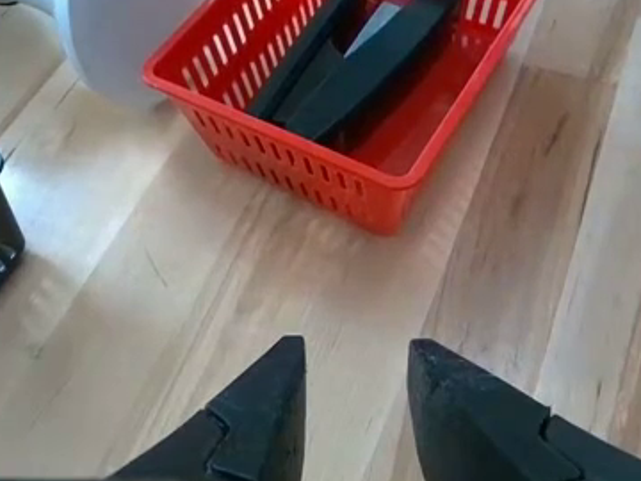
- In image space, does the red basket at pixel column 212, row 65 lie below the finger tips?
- no
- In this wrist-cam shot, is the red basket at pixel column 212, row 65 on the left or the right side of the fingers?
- left
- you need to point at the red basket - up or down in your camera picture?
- up
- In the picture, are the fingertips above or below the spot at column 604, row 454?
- above
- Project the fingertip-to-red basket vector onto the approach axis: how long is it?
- about 6.6 in
